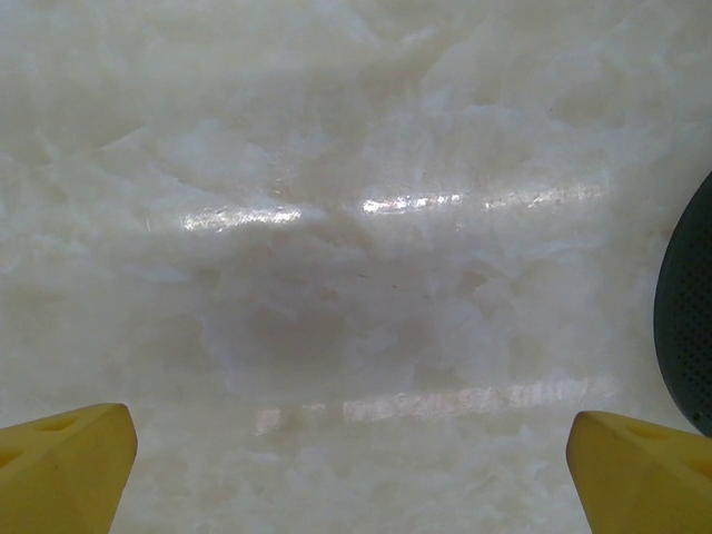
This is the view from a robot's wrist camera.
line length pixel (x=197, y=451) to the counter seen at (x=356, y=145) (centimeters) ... 16.5
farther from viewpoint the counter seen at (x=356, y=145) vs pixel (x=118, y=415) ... counter seen at (x=356, y=145)
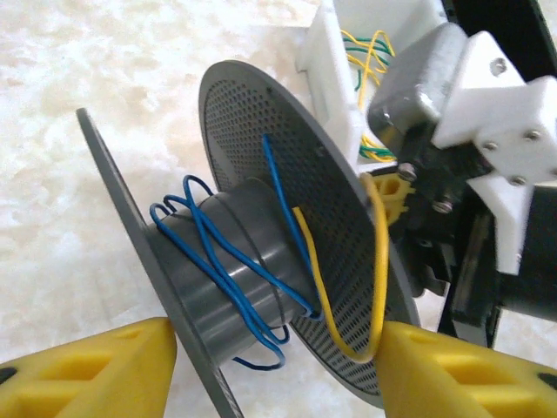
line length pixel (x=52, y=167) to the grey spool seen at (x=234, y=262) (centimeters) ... 22.5
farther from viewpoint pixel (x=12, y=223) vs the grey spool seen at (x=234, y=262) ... pixel (x=12, y=223)
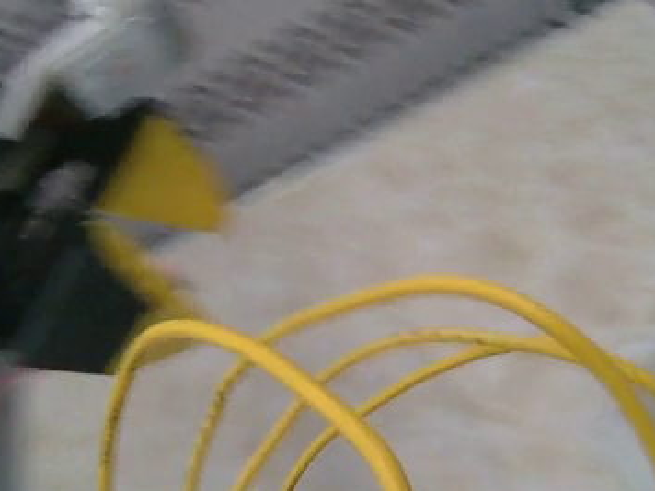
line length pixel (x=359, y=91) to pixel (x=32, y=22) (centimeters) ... 32.0
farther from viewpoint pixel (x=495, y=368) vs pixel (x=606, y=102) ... pixel (x=606, y=102)
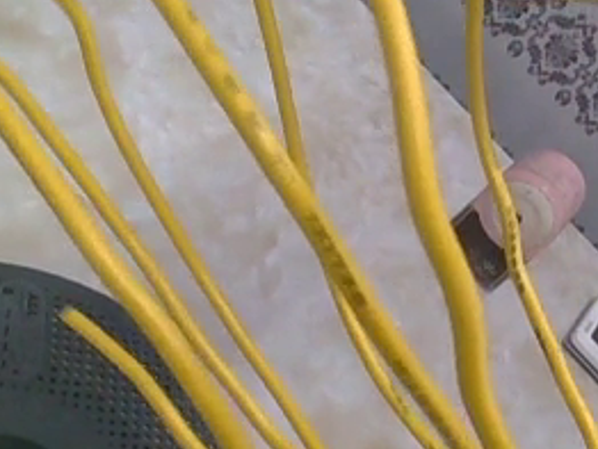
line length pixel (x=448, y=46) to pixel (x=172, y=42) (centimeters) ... 30.3
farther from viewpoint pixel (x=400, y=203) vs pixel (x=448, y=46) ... pixel (x=448, y=46)
